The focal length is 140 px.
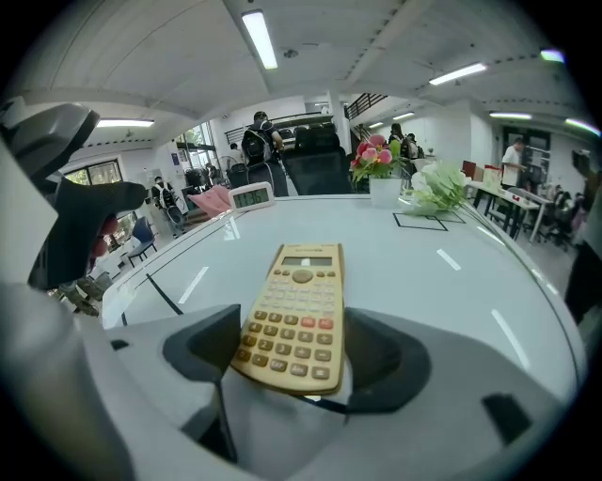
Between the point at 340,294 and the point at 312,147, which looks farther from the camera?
the point at 312,147

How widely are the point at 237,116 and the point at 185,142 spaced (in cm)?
196.0

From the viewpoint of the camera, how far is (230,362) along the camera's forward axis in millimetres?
68

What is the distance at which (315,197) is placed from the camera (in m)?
0.442

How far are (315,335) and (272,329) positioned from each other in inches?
1.21

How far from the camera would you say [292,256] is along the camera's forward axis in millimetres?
162

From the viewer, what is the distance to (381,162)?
22.8cm

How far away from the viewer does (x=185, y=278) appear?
0.189 meters

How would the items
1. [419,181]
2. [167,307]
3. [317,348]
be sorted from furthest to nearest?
1. [419,181]
2. [167,307]
3. [317,348]

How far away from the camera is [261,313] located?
0.351 ft

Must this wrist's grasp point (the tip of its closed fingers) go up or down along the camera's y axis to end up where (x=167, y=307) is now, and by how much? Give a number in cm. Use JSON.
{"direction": "down", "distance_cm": 3.5}

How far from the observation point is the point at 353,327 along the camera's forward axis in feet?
0.226

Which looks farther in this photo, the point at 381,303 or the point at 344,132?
the point at 344,132

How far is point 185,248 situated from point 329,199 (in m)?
0.404

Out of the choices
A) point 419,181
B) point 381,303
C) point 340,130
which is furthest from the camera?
point 340,130

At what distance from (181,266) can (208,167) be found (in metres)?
5.205

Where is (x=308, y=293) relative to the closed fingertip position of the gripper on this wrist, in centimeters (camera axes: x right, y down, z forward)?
(1.9, -0.8, 0.9)

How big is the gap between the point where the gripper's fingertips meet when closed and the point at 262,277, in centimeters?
7.2

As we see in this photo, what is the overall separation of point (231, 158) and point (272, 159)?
1.935 metres

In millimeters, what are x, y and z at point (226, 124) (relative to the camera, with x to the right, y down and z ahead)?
(-2138, -3697, 3498)

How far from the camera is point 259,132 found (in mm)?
1320

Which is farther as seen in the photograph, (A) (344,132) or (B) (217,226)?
(A) (344,132)

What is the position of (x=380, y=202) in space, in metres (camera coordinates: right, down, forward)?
(0.194, -0.086, 0.284)

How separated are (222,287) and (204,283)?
0.036 metres

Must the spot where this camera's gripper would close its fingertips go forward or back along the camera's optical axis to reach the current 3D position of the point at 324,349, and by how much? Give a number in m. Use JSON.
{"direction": "back", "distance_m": 0.030}

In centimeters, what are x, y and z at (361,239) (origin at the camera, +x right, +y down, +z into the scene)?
(10.4, -0.3, 20.5)

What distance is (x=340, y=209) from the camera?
0.321 metres
